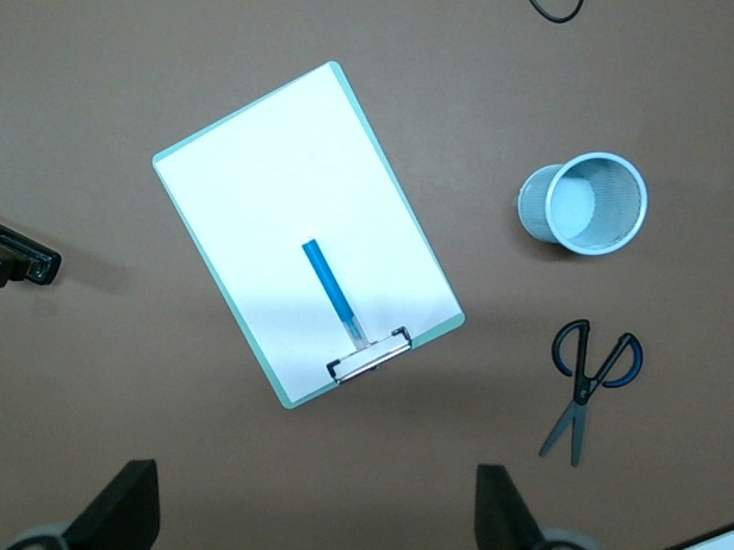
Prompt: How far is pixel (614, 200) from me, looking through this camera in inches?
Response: 20.2

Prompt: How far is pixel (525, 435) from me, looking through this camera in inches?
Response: 23.5

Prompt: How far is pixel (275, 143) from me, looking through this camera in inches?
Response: 22.3

